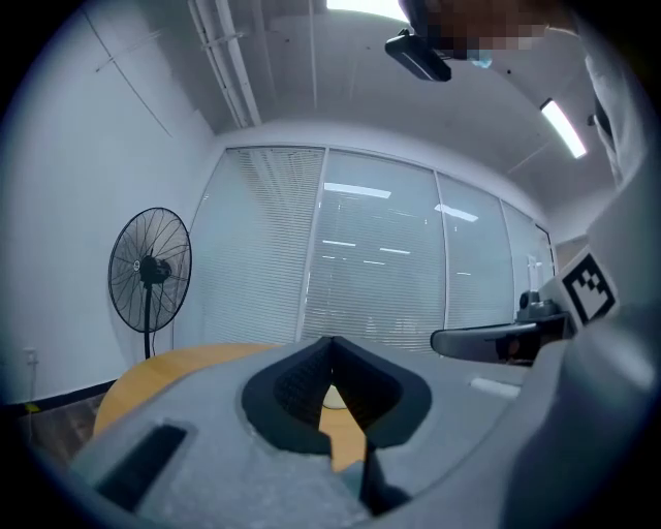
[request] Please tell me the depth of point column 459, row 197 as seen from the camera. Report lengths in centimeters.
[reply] Looks like 127.4 centimeters.
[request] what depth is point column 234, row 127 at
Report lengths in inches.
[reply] Looks like 52.3 inches.
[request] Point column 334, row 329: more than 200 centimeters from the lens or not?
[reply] no
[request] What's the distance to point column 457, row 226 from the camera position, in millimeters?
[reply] Close to 1197 millimeters.
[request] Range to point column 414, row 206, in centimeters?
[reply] Depth: 121.4 centimeters.
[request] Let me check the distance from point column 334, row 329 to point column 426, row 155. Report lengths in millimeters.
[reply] It's about 1964 millimeters.
